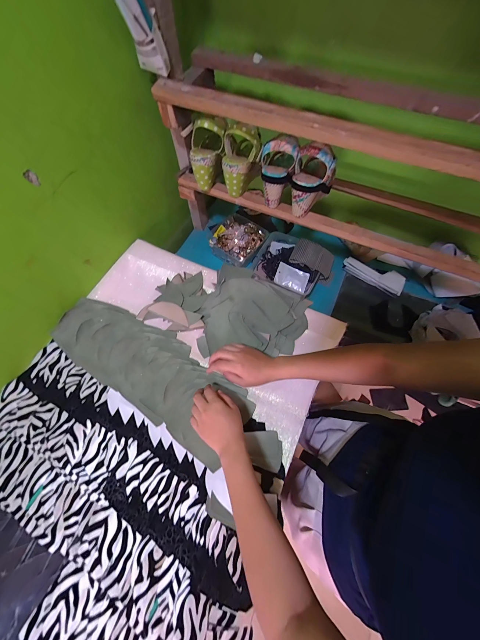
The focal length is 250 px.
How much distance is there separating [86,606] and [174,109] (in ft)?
3.010

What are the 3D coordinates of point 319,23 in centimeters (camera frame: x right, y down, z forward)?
(22.4, -83.4, 69.1)

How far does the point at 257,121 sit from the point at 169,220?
17.74 inches

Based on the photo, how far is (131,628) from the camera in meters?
0.372

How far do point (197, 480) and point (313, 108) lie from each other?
96.8 centimetres

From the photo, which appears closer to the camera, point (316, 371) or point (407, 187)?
point (316, 371)

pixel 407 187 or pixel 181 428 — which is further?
pixel 407 187

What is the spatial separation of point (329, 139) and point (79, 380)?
69.7 centimetres

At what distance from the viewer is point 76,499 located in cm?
44.8

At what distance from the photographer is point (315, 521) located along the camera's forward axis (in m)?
0.429

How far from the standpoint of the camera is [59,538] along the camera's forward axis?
0.423 metres

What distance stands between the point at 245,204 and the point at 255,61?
11.10 inches

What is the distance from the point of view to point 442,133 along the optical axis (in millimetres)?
590

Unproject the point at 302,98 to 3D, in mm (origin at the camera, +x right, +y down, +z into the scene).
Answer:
(167, -593, 657)

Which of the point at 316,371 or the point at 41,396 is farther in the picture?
the point at 41,396

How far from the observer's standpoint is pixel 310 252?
0.761 meters

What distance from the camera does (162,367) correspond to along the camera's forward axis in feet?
1.810

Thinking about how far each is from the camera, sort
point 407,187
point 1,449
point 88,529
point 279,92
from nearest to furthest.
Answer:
point 88,529
point 1,449
point 279,92
point 407,187

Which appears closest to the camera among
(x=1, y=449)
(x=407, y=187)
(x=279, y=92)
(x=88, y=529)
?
(x=88, y=529)

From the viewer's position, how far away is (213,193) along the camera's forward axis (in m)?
0.654

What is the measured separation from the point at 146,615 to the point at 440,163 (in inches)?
33.59

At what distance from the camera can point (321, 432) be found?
587 millimetres

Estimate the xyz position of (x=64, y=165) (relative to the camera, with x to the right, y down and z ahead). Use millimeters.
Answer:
(-330, -290, 462)
